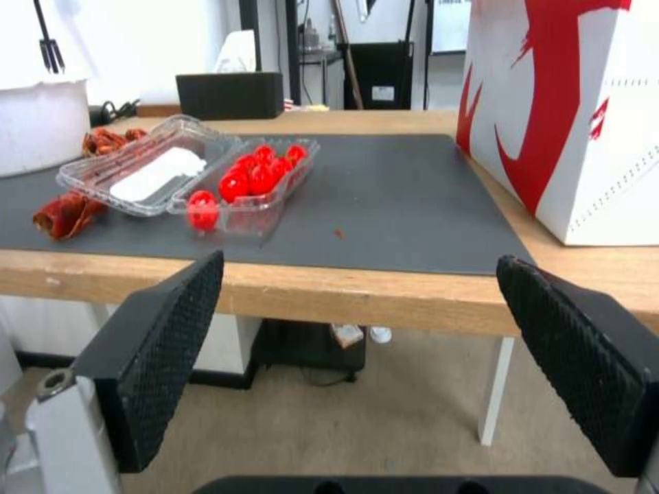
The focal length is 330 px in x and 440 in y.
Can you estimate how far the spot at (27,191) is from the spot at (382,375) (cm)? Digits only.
106.4
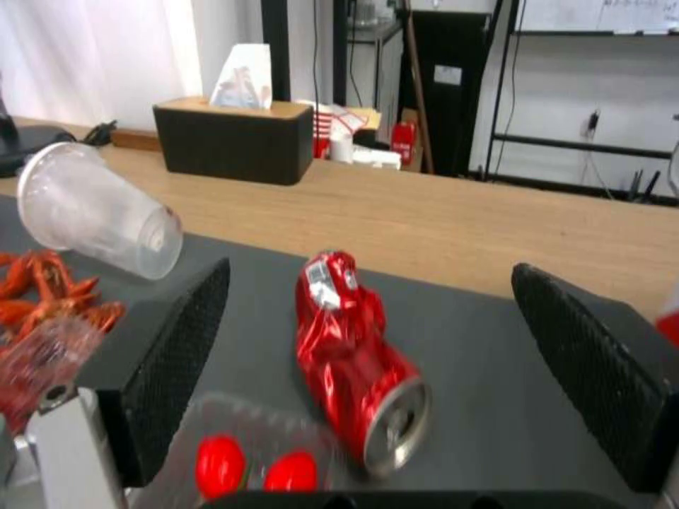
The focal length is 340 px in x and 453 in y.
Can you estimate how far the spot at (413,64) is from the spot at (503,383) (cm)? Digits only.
233.0
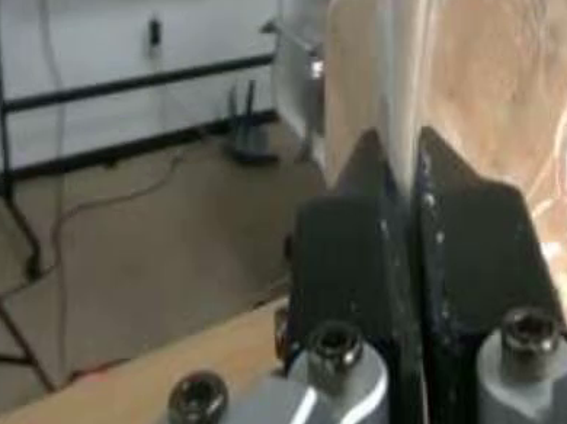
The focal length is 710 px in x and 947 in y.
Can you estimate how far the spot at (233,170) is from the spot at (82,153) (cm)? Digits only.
57.0
